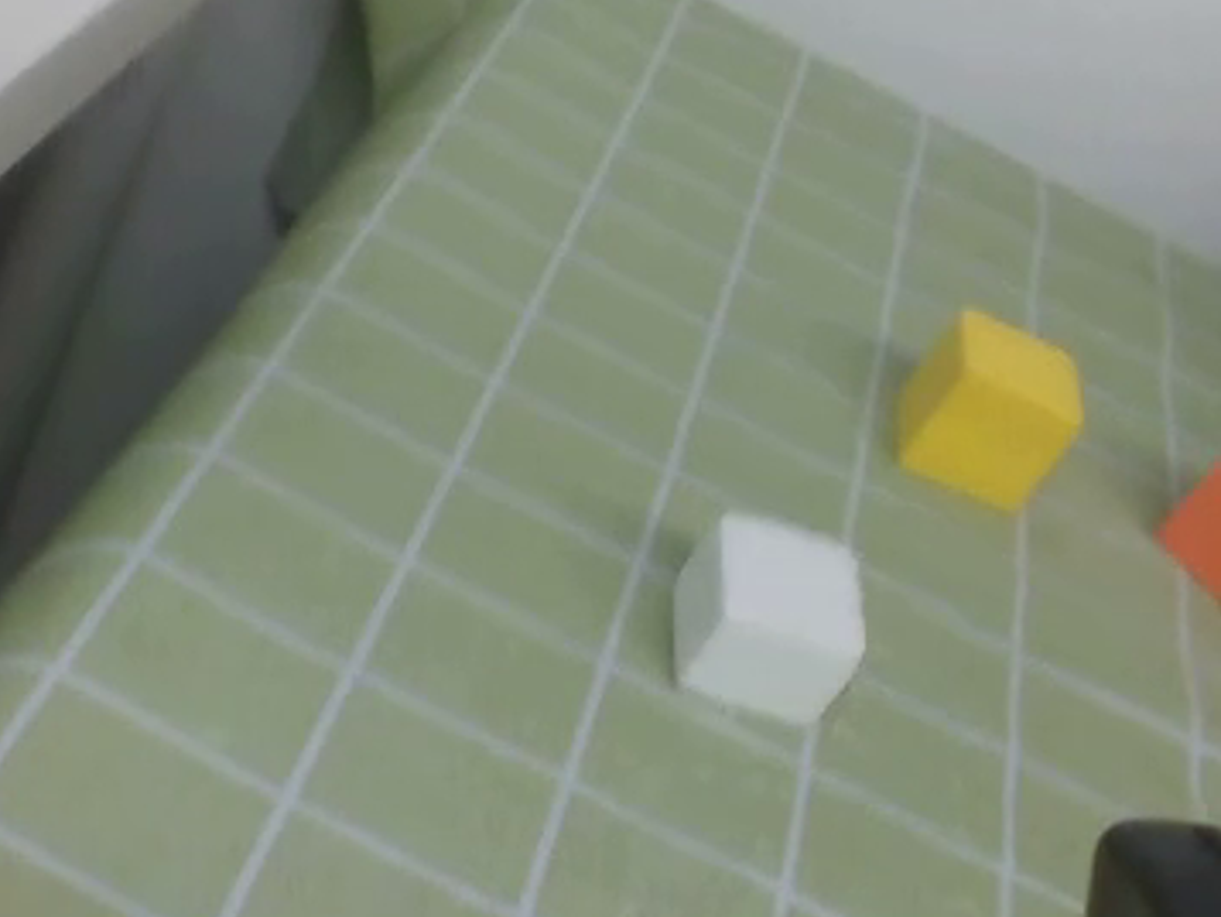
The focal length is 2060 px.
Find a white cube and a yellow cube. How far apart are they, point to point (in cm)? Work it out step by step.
White cube: at (767, 610), depth ≈ 45.5 cm
Yellow cube: at (986, 405), depth ≈ 57.1 cm
Gap in the image plane ≈ 9.2 cm
Depth gap = 57.1 - 45.5 = 11.6 cm
Distance = sqrt(gap in the image plane^2 + depth gap^2) = sqrt(9.2^2 + 11.6^2) = 14.8 cm
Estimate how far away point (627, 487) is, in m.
0.523
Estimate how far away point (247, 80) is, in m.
0.933
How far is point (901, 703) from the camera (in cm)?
49.7
